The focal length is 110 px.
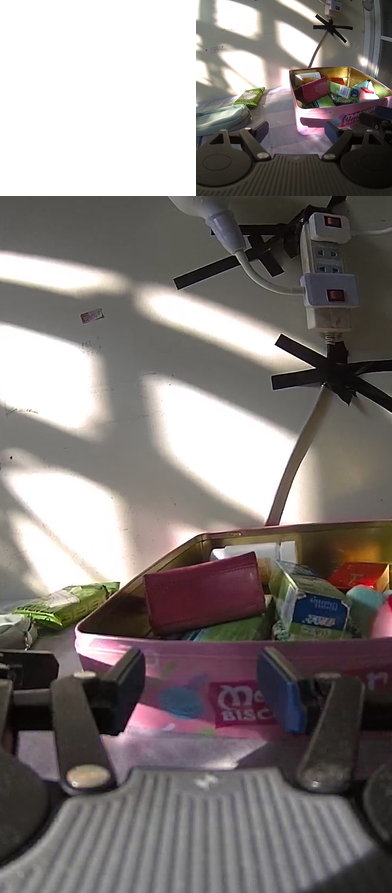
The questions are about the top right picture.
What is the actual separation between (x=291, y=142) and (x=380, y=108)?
0.639ft

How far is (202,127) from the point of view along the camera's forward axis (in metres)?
0.22

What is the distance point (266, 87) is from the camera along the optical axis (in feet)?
1.61

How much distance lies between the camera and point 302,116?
8.76 inches

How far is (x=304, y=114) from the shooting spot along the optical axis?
0.22 metres

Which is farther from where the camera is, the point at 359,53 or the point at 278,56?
the point at 359,53

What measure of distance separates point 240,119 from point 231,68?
0.831 ft

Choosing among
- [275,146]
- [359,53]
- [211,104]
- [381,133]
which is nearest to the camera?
[381,133]

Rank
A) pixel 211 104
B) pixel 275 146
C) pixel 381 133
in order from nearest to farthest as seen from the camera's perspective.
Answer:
pixel 381 133 → pixel 275 146 → pixel 211 104

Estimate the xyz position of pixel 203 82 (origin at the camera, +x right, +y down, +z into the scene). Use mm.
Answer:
(-408, -67, 380)

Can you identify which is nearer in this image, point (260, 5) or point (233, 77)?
point (260, 5)

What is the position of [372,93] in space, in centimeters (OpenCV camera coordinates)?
(24.6, -1.3, 29.3)

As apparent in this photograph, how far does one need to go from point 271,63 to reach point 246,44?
129 millimetres

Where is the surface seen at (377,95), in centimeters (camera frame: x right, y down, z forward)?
(30.8, -1.0, 33.1)

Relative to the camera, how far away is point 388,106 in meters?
0.24

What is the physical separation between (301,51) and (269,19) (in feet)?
0.64

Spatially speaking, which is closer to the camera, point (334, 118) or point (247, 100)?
point (334, 118)

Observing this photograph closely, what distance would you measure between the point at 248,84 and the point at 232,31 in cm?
23.6

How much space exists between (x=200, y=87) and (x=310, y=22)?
1.861ft

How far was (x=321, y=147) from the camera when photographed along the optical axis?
21.4 cm

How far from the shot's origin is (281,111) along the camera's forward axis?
33.3cm

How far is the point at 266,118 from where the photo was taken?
0.31 meters

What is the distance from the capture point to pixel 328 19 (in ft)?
1.32
